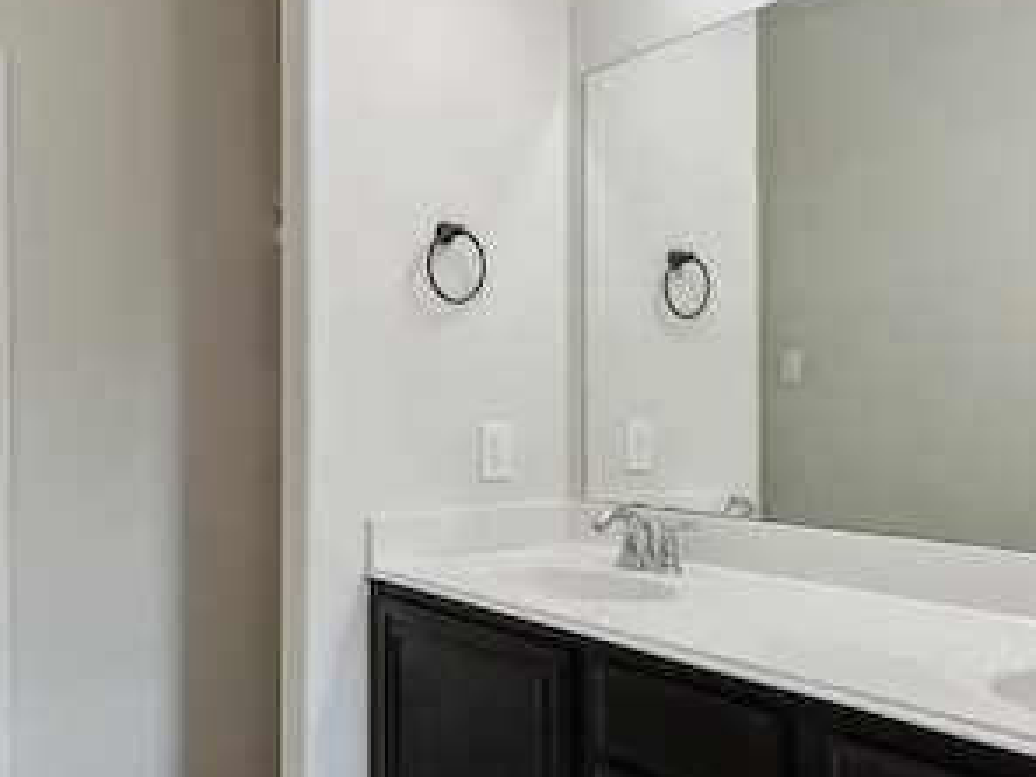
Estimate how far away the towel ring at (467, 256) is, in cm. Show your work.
Endpoints: (454, 220), (454, 307)
Physical size ≈ 17.9 cm
Size in the image = 307 - 220 = 87 px
Focal length ≈ 1030 px
Distance = focal length * physical size / size in the image = 1030 * 17.9 / 87 = 211.9 cm
